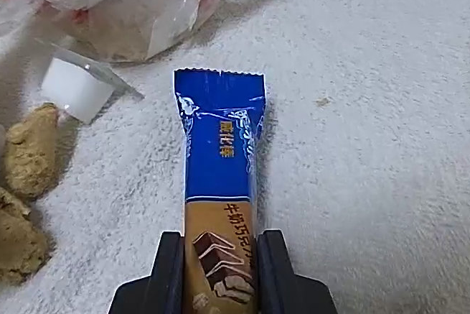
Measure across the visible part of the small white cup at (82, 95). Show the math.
Physical size ≈ 2.4 cm
Endpoints: (70, 115), (104, 64)
Size in the image = √((104 − 70)² + (115 − 64)²) = 61 px
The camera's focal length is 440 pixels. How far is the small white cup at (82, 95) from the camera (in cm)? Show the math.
Depth = focal length × physical size ÷ size in the image = 440 × 2.4 ÷ 61 = 17.3 cm
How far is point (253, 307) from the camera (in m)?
0.100
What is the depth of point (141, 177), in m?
0.154
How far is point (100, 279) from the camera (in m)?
0.133
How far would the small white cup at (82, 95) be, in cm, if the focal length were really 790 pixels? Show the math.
Depth = focal length × physical size ÷ size in the image = 790 × 2.4 ÷ 61 = 31.1 cm
